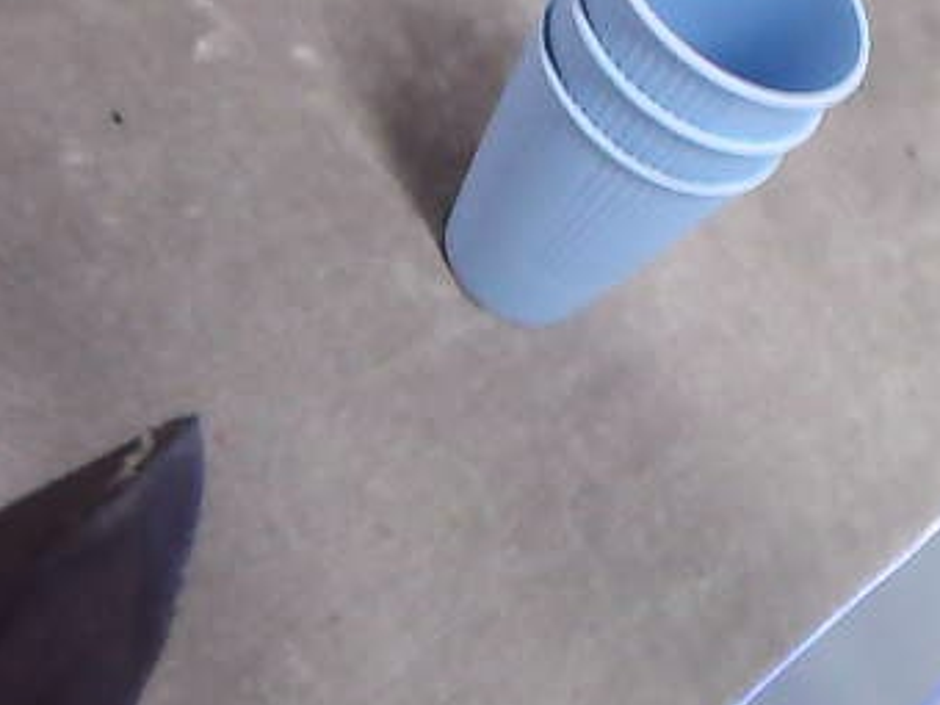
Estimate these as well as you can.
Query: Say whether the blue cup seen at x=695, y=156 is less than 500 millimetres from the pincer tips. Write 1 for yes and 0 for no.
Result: 1
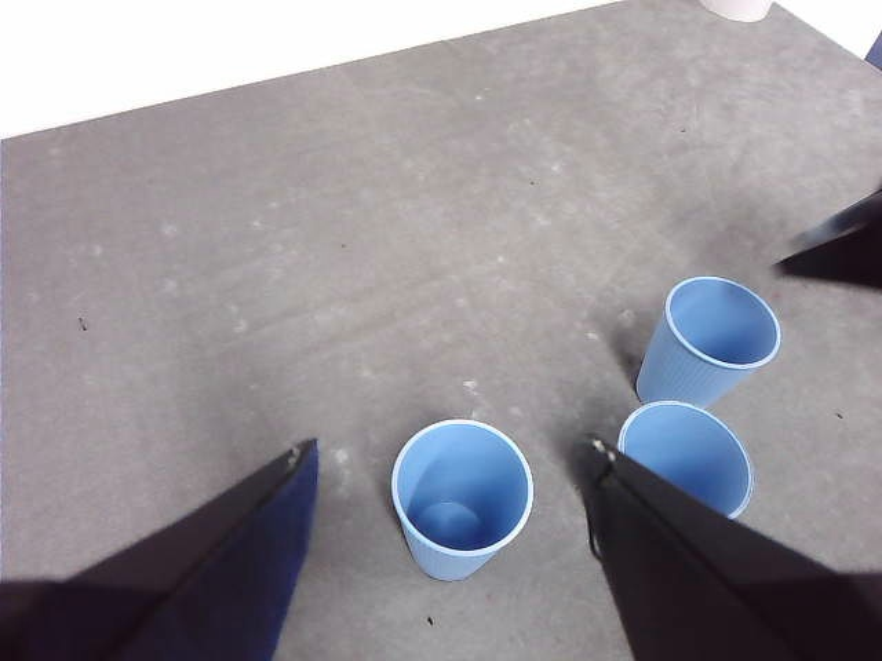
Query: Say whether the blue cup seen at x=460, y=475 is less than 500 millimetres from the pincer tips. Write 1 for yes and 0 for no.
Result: 1
